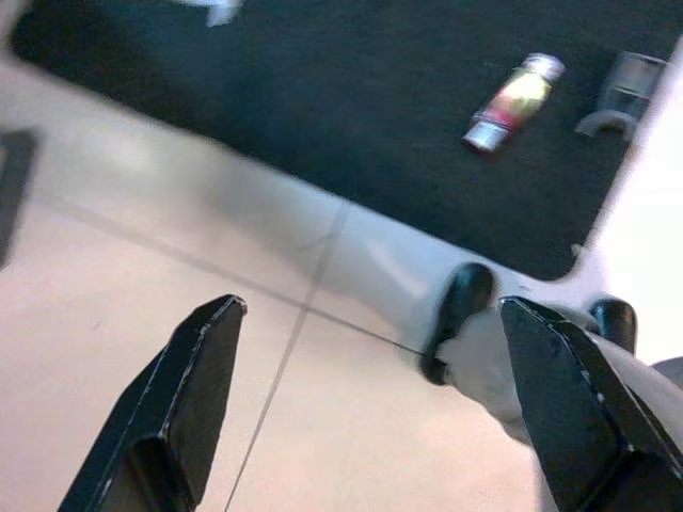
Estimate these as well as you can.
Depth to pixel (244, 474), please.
Roughly 27.9 inches from the viewpoint.
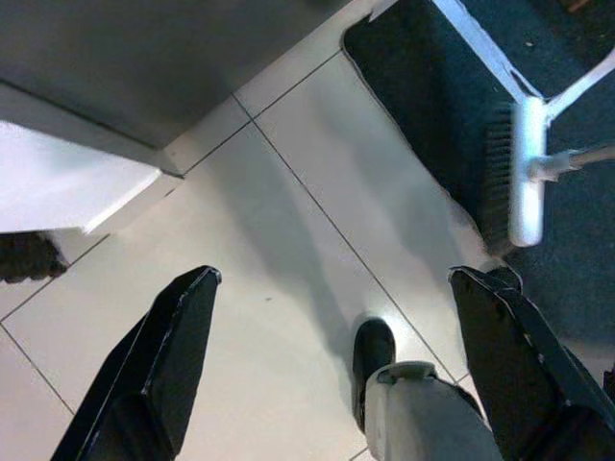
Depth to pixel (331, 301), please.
Roughly 25.5 inches from the viewpoint.
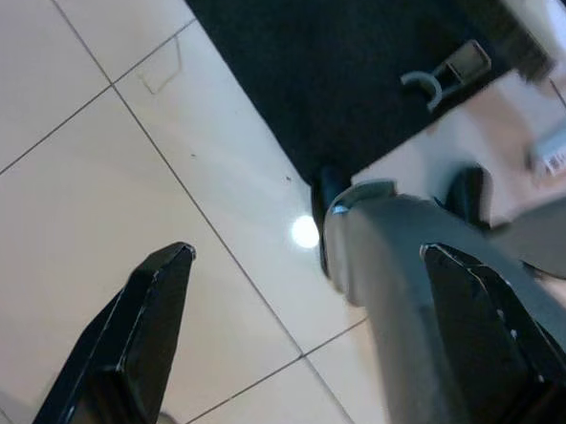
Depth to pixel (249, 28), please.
Roughly 23.8 inches from the viewpoint.
